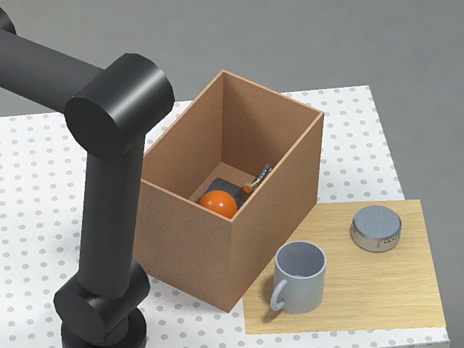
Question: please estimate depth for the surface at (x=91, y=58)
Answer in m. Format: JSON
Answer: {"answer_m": 4.16}

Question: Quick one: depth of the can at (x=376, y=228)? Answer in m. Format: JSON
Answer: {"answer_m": 2.80}

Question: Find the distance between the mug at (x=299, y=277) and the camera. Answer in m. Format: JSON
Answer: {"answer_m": 2.64}

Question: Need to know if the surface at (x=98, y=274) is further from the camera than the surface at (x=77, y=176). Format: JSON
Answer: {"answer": false}

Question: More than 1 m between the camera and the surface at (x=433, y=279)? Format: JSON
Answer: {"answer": true}

